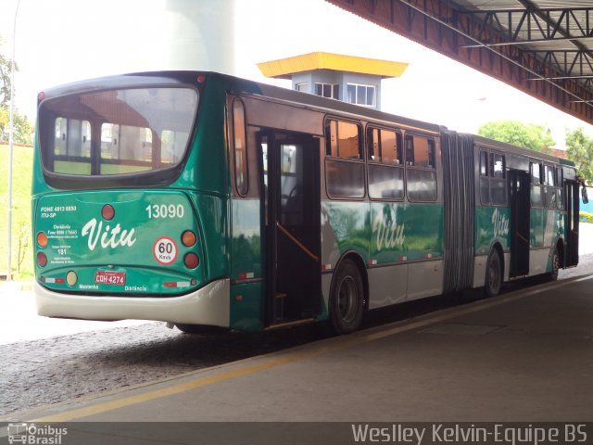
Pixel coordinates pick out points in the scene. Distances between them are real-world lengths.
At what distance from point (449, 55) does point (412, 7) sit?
13.3 feet

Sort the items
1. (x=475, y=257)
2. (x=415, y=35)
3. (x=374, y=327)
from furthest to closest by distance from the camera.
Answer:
1. (x=415, y=35)
2. (x=475, y=257)
3. (x=374, y=327)

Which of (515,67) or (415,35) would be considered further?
(515,67)

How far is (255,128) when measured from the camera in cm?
955

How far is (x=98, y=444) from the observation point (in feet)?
18.3

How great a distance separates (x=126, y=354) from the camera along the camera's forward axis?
10016mm

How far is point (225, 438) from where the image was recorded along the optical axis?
570 cm

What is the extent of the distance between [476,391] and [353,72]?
65.7 metres

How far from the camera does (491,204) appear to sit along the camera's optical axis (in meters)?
16.8

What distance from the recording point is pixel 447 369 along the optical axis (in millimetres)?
8117

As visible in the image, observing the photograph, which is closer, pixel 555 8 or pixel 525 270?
pixel 525 270

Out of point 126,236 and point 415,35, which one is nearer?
point 126,236

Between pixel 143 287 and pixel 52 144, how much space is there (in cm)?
207

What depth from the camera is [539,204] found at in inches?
759

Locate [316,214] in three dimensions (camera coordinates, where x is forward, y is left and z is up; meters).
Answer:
(10.42, -0.23, 0.09)

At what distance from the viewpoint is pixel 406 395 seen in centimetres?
699

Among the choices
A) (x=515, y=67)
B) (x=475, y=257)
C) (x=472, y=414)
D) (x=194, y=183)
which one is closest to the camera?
(x=472, y=414)

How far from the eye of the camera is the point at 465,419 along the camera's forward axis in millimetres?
6188

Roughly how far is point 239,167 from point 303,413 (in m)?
3.56

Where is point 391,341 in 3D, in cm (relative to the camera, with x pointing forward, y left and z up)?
(979, -104, -131)

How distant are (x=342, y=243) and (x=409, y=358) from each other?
2595 mm

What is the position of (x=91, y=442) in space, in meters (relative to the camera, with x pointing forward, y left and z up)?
(5.62, 1.29, -1.39)

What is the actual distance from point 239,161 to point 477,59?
17.6m
